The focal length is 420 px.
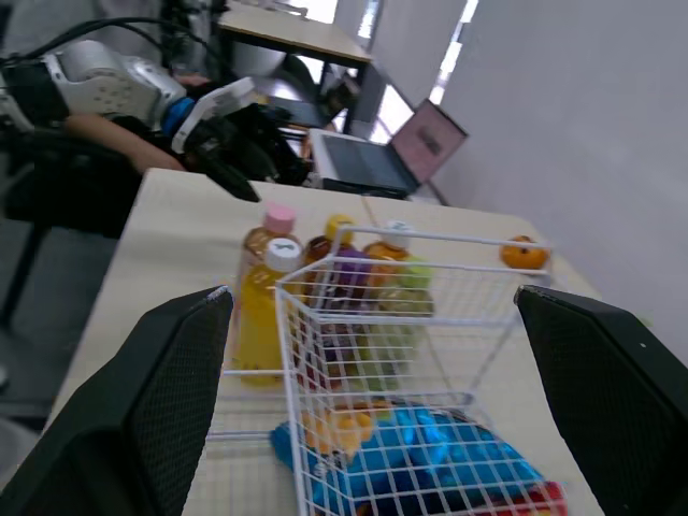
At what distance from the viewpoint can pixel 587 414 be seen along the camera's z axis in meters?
0.08

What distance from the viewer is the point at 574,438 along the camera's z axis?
0.08 m

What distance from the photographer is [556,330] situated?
0.283 feet

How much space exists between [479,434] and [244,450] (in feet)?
0.68

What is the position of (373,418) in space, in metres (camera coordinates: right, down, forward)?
(0.022, 0.123, 0.328)

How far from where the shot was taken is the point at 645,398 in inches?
2.40

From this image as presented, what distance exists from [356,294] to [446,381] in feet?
0.58

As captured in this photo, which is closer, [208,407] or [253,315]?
[208,407]

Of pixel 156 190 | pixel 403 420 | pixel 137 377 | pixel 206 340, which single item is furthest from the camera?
pixel 156 190

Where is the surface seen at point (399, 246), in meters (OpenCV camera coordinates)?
(0.057, -0.016, 0.451)

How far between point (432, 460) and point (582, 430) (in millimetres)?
277

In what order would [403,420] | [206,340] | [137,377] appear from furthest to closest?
[403,420], [206,340], [137,377]

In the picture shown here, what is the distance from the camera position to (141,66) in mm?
414

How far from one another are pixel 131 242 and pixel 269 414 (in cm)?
30.9

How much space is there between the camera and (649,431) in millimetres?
61

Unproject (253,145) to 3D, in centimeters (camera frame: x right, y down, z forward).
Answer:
(-10.2, -12.7, 46.2)

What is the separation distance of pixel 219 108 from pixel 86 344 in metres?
0.27

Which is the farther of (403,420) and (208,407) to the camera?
(403,420)

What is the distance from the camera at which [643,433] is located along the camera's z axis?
0.06 metres

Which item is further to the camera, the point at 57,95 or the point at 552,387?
the point at 57,95

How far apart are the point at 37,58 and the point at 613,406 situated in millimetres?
483

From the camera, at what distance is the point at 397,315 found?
0.41m

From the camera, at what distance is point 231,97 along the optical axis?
1.392 ft
